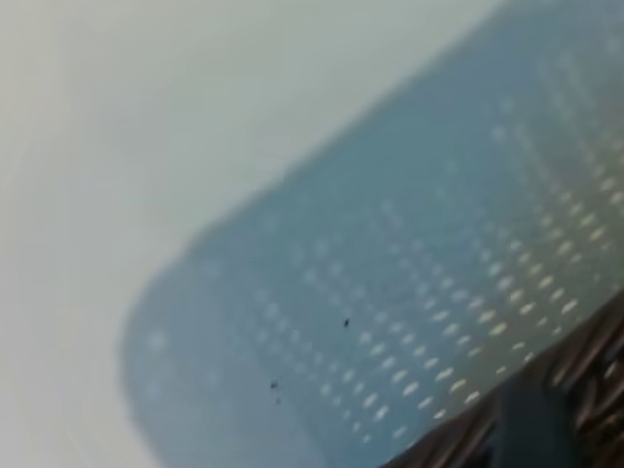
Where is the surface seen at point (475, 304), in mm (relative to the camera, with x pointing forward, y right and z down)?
(234, 42, 18)

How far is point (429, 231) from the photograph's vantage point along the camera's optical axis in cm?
23.1

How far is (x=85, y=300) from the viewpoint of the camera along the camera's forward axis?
23.4cm

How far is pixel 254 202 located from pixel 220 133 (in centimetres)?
2.0

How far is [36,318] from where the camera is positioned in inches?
9.21

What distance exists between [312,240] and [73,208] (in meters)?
0.058

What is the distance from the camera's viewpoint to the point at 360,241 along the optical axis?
9.09 inches

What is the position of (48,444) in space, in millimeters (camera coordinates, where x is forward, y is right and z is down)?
(238, -63, 50)

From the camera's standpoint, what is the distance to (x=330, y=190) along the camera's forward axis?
0.751 ft

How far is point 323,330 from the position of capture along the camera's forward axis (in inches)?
9.18

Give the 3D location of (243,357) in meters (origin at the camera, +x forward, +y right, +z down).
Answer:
(0.233, -0.016, 0.030)

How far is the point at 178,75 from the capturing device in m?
0.229

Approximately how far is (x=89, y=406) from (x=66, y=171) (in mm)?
58

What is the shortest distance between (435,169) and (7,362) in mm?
113

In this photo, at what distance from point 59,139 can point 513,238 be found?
0.377 ft

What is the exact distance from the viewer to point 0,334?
0.767ft

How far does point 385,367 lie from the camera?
0.771 ft

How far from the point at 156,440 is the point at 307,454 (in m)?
0.037
